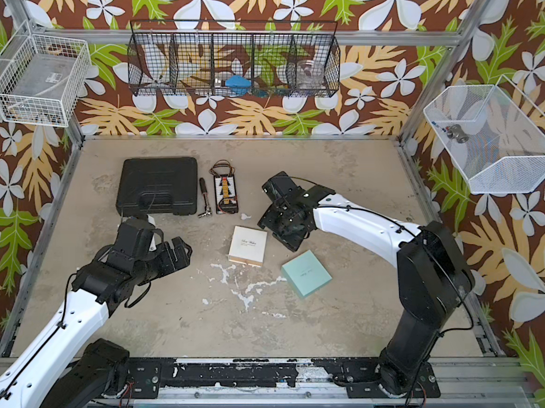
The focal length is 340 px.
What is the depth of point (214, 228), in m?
1.002
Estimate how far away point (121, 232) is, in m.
0.609
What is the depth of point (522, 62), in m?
0.766
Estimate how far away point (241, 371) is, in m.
0.774
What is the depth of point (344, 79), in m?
1.087
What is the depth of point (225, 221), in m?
1.020
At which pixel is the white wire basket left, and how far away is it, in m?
(38, 80), 0.860 m
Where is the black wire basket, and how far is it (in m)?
(173, 59), 0.986 m
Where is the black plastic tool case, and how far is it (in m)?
(152, 185), 1.033 m
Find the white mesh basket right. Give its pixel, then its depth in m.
(500, 145), 0.830 m
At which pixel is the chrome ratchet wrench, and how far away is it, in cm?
(203, 189), 107.9 cm
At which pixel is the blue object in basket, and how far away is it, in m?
(238, 83), 0.966 m
